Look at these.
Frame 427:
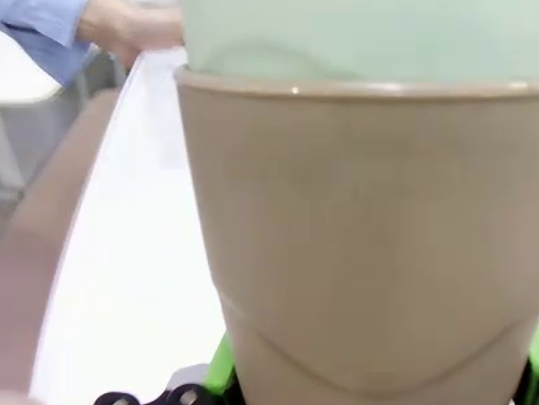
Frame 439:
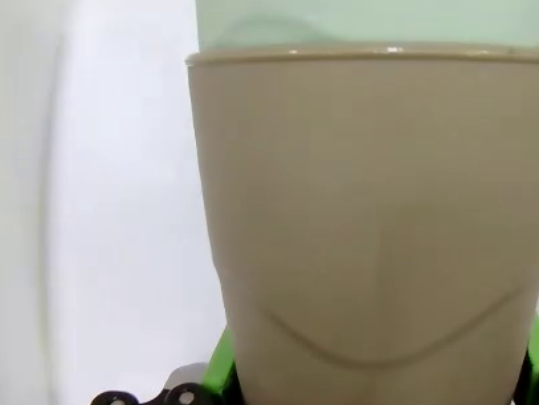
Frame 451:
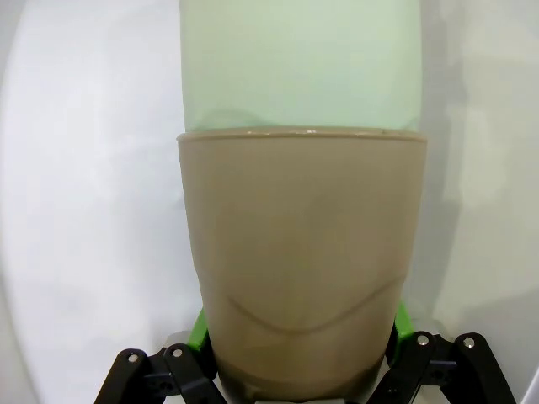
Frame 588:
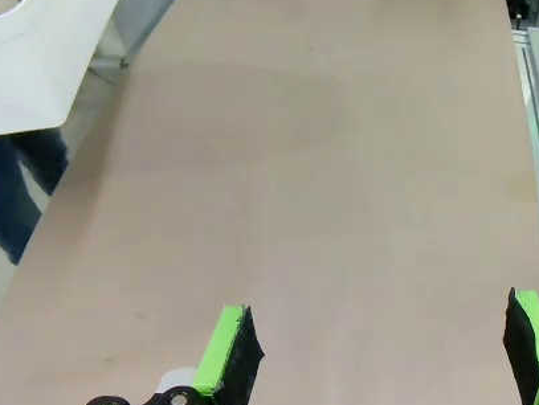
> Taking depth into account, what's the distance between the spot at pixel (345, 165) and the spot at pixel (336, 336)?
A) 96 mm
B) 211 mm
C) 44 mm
B)
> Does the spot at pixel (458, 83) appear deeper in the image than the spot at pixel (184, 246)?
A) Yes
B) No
A)
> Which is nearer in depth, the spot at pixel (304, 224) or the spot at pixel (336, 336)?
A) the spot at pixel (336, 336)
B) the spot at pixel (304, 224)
A)
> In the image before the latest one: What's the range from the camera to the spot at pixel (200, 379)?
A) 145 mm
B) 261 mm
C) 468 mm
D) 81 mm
D)
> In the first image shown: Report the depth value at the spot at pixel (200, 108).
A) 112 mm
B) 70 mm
B)
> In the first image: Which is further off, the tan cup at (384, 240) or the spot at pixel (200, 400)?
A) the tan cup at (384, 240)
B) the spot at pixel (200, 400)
B)
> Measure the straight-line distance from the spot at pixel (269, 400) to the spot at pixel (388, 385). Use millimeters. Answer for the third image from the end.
27 mm
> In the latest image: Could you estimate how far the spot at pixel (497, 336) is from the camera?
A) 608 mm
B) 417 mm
B)
